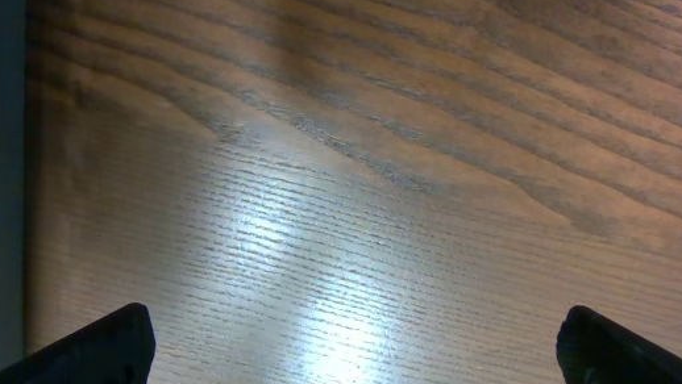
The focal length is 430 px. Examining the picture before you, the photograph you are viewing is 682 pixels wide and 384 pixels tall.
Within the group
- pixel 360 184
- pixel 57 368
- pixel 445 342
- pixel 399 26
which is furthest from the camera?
pixel 445 342

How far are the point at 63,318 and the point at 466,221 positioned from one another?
201 mm

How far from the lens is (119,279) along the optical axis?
0.676 ft

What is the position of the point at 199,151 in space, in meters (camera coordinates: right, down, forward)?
(-0.060, -0.017, 0.184)

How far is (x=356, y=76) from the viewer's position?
171 mm

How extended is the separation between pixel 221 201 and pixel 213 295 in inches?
1.91

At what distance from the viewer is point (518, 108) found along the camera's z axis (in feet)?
0.569

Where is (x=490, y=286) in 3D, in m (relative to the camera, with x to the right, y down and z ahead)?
(0.070, 0.044, 0.200)

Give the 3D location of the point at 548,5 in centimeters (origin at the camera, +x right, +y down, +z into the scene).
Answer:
(8.0, -7.2, 16.0)

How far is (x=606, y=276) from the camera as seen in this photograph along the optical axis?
0.647ft

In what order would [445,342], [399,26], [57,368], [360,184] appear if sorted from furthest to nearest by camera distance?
[445,342] > [360,184] > [399,26] > [57,368]

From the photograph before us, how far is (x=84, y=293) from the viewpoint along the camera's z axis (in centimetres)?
20.9

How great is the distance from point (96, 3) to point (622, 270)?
0.254 meters

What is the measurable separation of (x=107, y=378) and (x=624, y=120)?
19.8 centimetres

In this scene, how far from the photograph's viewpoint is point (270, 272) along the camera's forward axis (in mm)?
202

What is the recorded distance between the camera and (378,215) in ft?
0.626

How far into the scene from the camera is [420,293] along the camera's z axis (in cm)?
20.3

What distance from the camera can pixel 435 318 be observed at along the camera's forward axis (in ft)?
0.680

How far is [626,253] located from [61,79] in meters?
0.258

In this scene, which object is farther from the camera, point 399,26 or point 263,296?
point 263,296

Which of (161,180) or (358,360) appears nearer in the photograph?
(161,180)

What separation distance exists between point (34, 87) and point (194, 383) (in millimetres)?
158

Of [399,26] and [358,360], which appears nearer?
[399,26]
